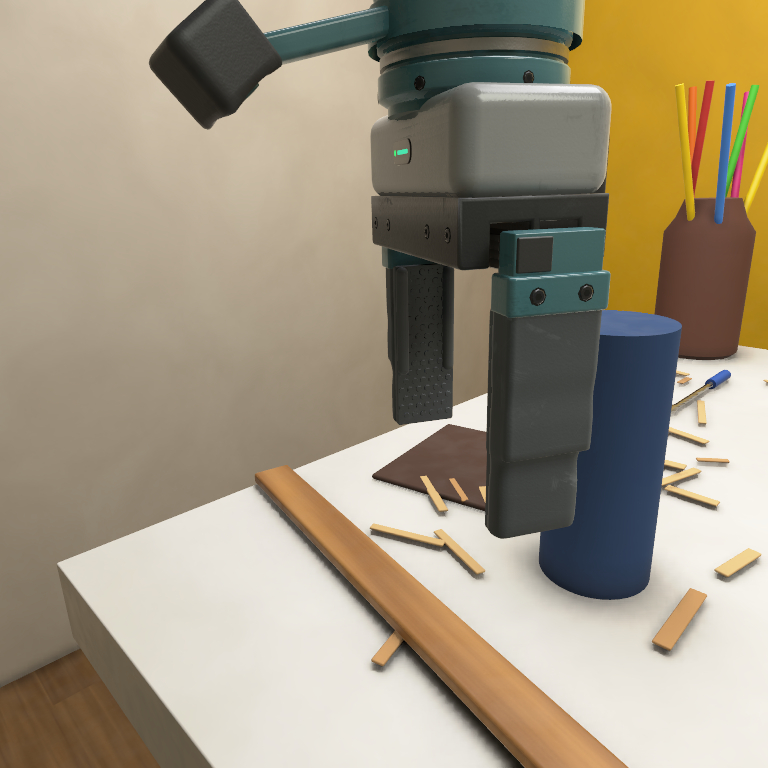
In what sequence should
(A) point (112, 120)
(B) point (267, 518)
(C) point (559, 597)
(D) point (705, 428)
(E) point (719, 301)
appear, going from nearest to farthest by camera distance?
(C) point (559, 597), (B) point (267, 518), (D) point (705, 428), (E) point (719, 301), (A) point (112, 120)

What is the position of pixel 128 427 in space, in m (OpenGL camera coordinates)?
(-0.652, -0.111, -1.548)

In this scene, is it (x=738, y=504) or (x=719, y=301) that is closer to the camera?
(x=738, y=504)

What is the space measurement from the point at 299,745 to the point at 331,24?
45.4cm

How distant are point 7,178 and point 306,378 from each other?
94.1 centimetres

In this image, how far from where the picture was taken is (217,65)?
0.518 ft

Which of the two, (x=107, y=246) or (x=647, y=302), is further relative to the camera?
(x=647, y=302)

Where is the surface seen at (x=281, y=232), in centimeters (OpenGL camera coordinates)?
(-29.4, 43.5, -174.1)

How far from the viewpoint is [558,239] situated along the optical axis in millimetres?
164

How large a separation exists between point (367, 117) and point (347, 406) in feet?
3.02

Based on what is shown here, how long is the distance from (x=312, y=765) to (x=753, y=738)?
316 mm

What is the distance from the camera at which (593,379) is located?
180 mm

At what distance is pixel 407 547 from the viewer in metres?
0.68

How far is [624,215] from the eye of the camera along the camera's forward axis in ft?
6.97

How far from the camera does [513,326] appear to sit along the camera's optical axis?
0.548ft

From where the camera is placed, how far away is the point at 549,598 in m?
0.59

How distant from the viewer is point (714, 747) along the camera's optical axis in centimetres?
42.9

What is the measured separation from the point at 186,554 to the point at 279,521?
11.4 centimetres

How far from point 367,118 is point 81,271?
976mm

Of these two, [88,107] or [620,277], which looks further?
[620,277]

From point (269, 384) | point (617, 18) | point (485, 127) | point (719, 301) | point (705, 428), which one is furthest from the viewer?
point (617, 18)

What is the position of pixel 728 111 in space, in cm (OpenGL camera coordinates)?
(63.3, 50.1, -111.5)

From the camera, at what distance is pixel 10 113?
1.24 meters
